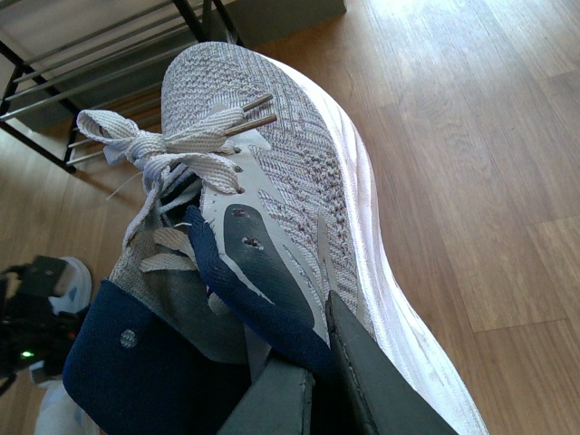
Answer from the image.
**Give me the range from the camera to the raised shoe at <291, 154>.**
14.3 cm.

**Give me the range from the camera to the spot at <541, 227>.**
53.5 cm.

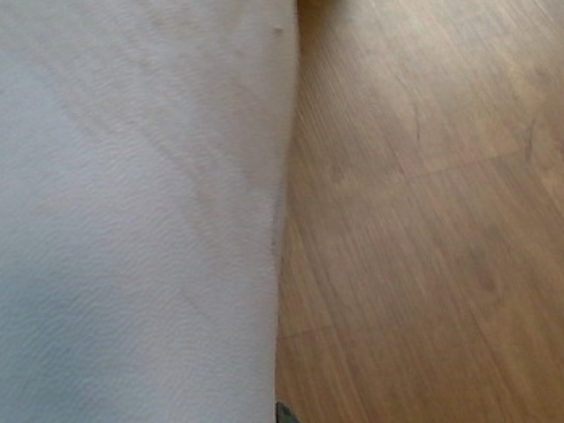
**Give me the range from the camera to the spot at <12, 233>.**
6.8 cm.

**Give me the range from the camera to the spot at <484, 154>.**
61.2 cm.

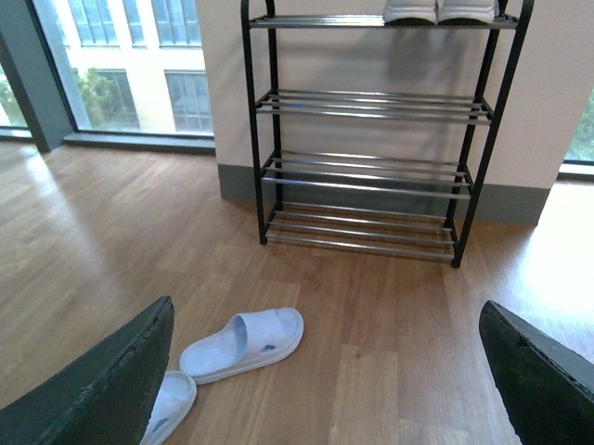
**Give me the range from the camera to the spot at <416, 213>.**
113.4 cm.

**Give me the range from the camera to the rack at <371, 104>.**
93.5 cm.

